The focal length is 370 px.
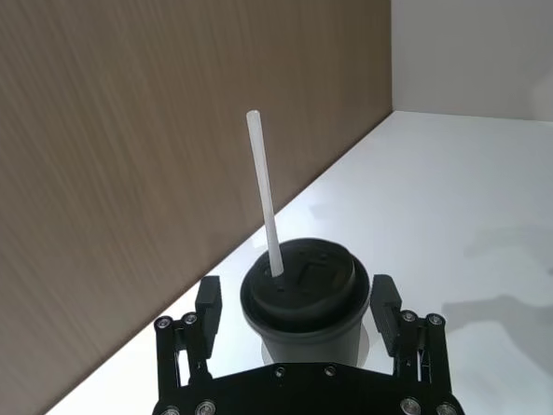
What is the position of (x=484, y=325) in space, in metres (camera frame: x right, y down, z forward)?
(0.181, 0.102, 0.312)

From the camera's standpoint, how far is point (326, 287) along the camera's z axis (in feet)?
0.739

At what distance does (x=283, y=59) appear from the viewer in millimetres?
463

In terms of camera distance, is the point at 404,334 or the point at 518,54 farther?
the point at 518,54

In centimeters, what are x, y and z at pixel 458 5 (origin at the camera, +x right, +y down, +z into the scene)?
(30.2, -33.7, 60.5)

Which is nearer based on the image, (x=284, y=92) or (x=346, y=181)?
(x=284, y=92)

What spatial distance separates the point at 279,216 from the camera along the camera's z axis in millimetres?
519

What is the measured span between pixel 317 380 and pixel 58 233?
0.268m

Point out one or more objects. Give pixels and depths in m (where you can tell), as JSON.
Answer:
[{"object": "cup", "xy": [308, 298], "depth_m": 0.220}, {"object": "straw", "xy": [264, 200]}]

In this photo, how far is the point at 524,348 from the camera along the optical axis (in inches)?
11.30

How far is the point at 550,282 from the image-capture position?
336mm

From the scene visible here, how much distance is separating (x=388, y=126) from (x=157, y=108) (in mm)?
513

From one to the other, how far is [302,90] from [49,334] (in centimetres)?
40.5

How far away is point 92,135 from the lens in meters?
0.298

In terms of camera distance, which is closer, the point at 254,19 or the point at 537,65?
the point at 254,19

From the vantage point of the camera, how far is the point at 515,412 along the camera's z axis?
9.78 inches

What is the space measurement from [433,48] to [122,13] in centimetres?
57.0

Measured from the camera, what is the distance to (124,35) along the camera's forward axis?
0.981 feet
